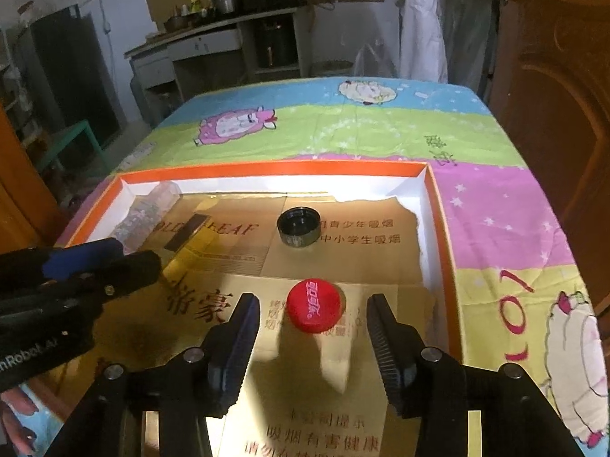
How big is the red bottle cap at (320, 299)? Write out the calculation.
True span ≈ 3.1 cm
Opposite edges: (294, 325), (335, 285)
Span in pixels = √((335 - 294)² + (325 - 285)²) = 57 px
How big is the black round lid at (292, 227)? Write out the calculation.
True span ≈ 3.1 cm
Opposite edges: (277, 227), (320, 227)
Span in pixels = 320 - 277 = 43 px
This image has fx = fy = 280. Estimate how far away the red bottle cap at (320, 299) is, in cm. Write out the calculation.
Depth = focal length · true span / span in pixels = 280 · 3.1 / 57 = 15.2 cm
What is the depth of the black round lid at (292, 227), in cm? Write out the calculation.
Depth = focal length · true span / span in pixels = 280 · 3.1 / 43 = 20.2 cm
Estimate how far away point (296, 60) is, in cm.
146.2
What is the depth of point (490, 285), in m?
0.159
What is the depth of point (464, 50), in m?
1.106
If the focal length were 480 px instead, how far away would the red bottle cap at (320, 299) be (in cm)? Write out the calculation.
Depth = focal length · true span / span in pixels = 480 · 3.1 / 57 = 26.1 cm
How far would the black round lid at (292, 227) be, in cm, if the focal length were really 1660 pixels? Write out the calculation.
Depth = focal length · true span / span in pixels = 1660 · 3.1 / 43 = 119.7 cm
